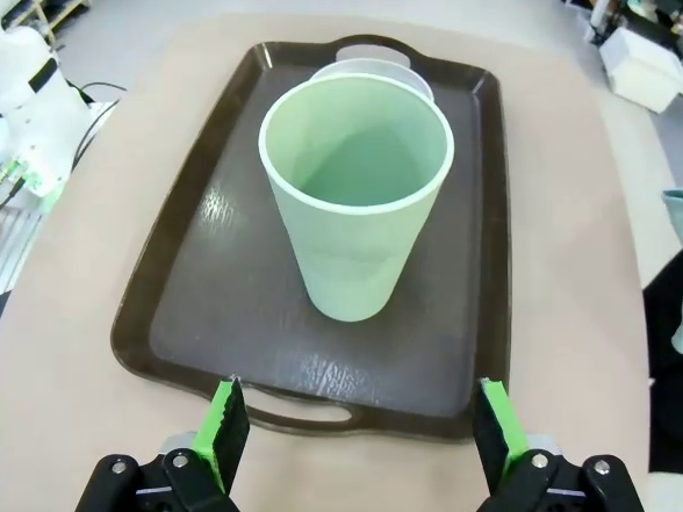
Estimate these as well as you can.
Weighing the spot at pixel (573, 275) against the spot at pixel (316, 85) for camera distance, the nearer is the spot at pixel (316, 85).
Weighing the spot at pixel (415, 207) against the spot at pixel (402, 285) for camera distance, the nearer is the spot at pixel (415, 207).
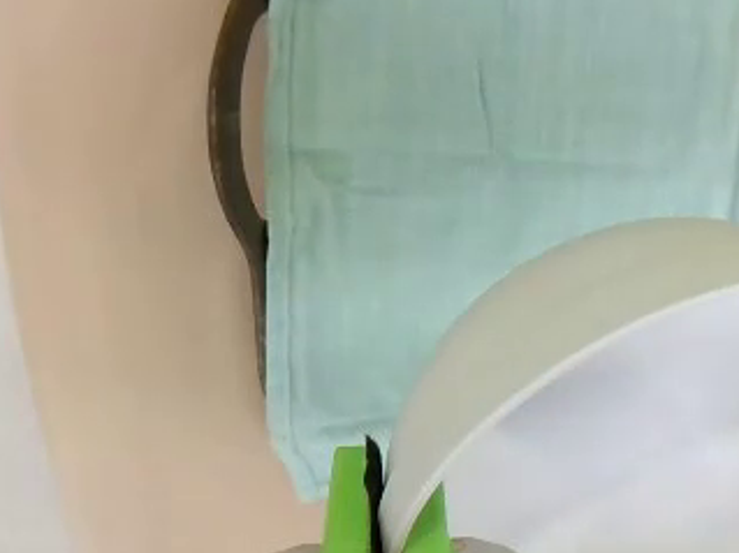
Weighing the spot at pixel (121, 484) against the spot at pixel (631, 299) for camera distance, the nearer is the spot at pixel (631, 299).
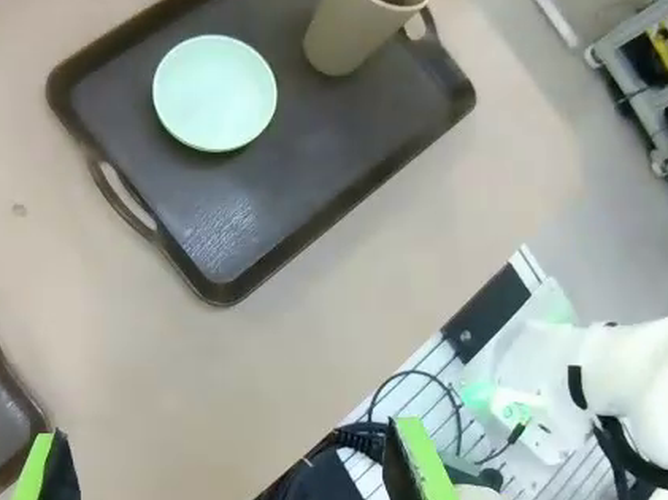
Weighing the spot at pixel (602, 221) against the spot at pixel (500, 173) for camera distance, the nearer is the spot at pixel (500, 173).
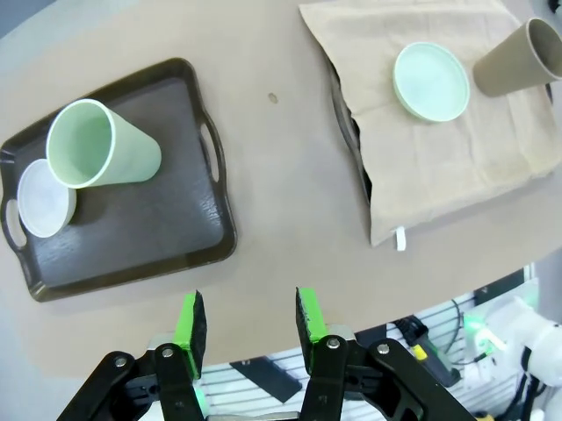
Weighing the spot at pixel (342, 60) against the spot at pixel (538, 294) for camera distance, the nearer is the spot at pixel (342, 60).
